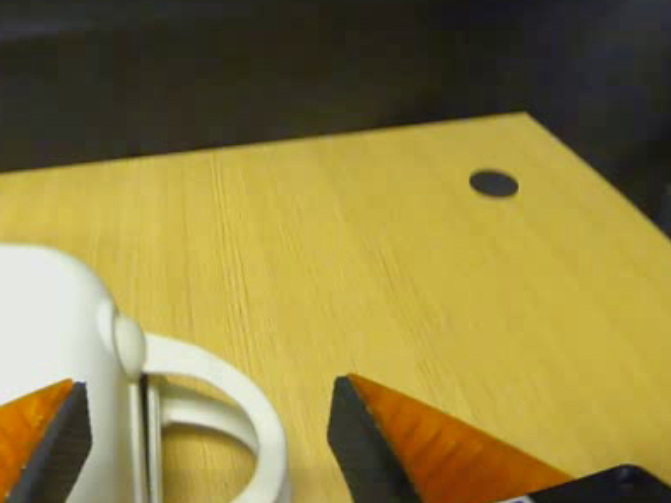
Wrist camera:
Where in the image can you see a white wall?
not in view
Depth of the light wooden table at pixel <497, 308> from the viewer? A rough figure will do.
0.43 m
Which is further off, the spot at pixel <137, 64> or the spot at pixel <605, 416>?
the spot at pixel <137, 64>
